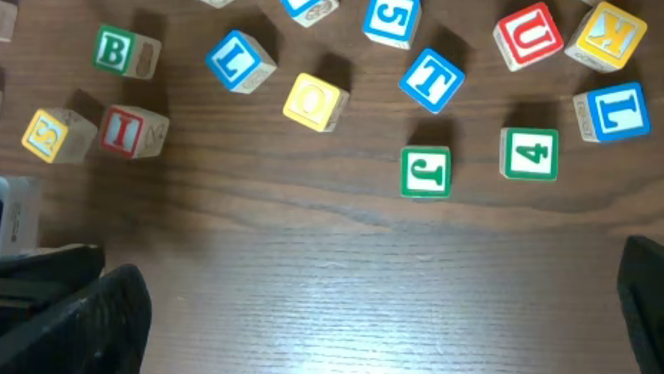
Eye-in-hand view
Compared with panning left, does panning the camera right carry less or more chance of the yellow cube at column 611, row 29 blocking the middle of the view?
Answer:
More
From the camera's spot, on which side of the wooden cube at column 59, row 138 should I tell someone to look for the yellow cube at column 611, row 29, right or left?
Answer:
Right
